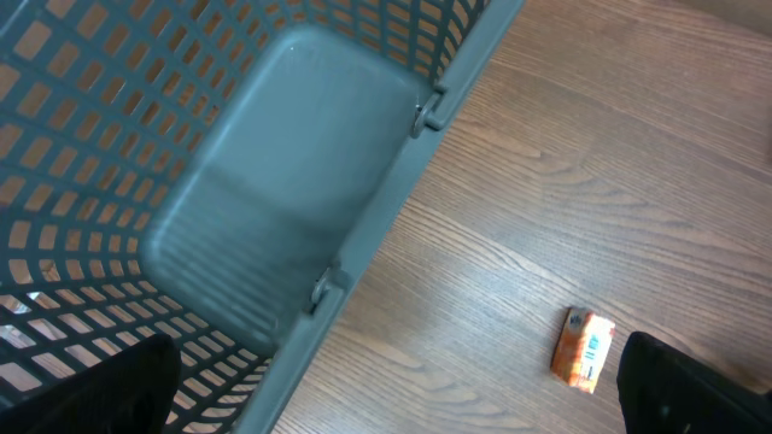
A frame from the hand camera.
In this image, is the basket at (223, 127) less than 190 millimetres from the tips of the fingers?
No.
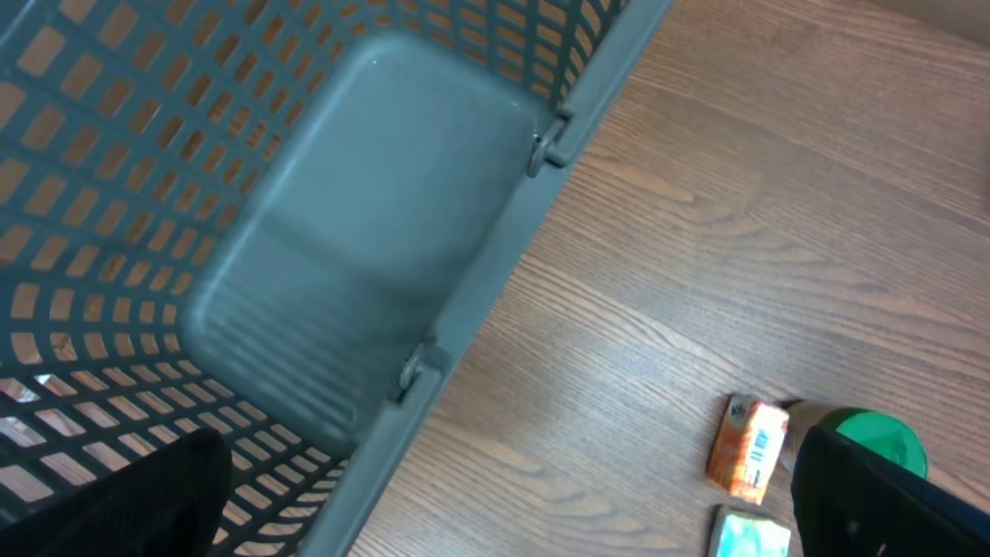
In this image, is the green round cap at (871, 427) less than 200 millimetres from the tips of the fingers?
No.
